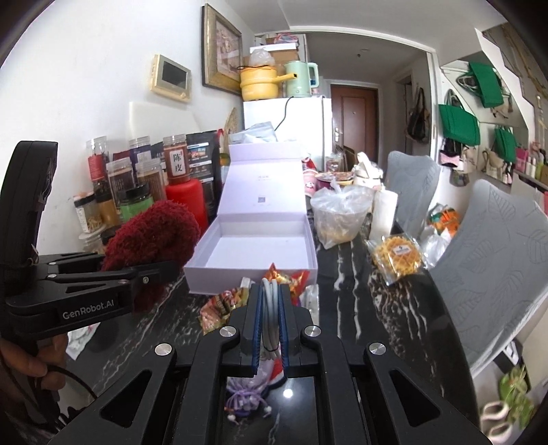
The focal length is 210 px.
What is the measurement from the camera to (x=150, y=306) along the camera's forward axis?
0.493 feet

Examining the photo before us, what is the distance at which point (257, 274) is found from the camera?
32.1cm

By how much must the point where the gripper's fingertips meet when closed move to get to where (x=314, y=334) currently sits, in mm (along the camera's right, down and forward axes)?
(16, 2, -55)

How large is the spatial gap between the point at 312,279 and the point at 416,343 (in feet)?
0.643

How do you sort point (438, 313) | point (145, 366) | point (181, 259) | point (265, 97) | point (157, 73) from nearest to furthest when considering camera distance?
point (145, 366) → point (181, 259) → point (438, 313) → point (157, 73) → point (265, 97)

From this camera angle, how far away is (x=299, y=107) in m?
1.016

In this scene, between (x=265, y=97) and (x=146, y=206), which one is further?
(x=265, y=97)

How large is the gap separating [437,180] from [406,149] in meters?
2.595

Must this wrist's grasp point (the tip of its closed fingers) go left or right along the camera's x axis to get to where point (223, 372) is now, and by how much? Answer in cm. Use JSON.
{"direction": "left", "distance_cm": 1.8}

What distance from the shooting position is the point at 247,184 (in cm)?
57.1

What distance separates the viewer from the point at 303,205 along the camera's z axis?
51.3 centimetres

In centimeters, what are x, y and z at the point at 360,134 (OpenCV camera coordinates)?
(170.5, -185.2, 336.6)

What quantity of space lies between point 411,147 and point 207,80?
2797 millimetres

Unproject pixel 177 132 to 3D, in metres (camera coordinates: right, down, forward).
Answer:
(-0.343, -0.380, 0.675)

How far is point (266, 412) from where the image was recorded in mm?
169

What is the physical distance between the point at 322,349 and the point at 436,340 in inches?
11.76

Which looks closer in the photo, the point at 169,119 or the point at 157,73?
the point at 157,73

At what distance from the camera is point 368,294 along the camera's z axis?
1.067 ft

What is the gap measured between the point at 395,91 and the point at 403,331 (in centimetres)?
359.4

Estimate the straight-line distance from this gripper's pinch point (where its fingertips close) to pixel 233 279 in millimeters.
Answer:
213

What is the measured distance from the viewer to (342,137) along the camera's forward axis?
350.8 cm

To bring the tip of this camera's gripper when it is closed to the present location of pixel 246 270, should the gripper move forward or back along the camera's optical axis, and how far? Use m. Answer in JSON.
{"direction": "forward", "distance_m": 0.191}

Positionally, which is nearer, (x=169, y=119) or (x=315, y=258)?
(x=315, y=258)

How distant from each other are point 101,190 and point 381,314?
625mm

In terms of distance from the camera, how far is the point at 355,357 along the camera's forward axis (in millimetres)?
63

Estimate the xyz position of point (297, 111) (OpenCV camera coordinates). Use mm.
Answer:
(154, -682, 1027)

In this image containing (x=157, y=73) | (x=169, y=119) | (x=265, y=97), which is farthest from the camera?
(x=265, y=97)
